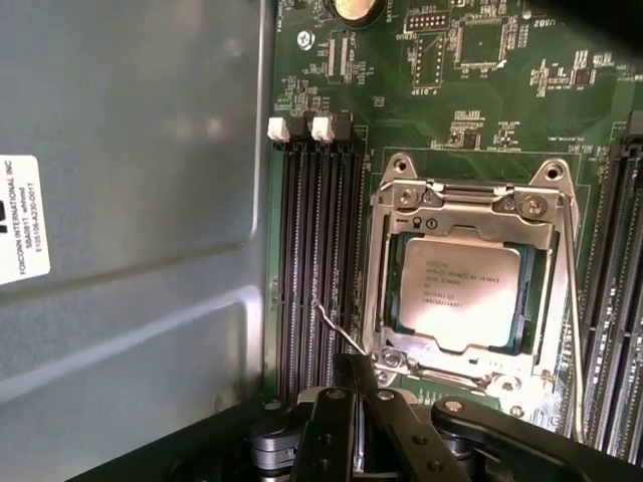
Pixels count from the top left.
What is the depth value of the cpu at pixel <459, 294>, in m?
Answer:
0.15 meters
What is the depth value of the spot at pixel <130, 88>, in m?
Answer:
0.12 meters
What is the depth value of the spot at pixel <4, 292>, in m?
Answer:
0.09 meters
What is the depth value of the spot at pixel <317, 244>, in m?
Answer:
0.18 meters
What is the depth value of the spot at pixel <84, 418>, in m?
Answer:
0.12 meters
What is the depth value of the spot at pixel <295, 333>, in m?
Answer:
0.19 meters
